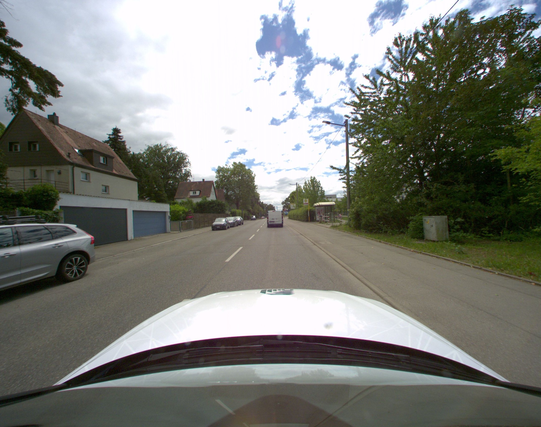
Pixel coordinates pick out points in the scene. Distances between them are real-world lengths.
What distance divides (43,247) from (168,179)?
67.6 m

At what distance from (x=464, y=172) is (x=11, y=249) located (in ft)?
54.9

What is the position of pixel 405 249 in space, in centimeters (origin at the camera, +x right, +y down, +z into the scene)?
(483, 135, 747)

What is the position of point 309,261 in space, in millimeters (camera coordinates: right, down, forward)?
(1109, 1546, 6487)

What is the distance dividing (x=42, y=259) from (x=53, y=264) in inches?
11.4

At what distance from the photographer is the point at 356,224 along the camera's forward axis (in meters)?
14.4

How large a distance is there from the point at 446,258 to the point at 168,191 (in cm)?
6865

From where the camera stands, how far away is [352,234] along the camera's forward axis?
12.5m

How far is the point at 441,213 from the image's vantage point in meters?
10.3

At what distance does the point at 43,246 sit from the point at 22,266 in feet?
2.00

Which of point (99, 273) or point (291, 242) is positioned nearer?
point (99, 273)

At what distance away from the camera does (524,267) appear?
436 centimetres

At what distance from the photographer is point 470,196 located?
10287mm

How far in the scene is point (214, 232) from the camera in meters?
20.2

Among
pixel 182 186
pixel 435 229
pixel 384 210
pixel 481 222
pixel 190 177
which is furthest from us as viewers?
pixel 190 177

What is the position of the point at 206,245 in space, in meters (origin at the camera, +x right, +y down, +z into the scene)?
(-3.75, 1.78, 11.14)

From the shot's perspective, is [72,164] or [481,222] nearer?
[481,222]

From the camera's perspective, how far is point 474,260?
5457mm

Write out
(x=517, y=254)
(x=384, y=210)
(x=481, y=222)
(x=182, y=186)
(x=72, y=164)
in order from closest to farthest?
(x=517, y=254) → (x=481, y=222) → (x=384, y=210) → (x=72, y=164) → (x=182, y=186)

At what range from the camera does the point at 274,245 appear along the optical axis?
962cm

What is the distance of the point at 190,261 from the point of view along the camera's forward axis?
6850mm

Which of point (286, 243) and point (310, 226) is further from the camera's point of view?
point (310, 226)

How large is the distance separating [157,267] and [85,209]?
9.05m
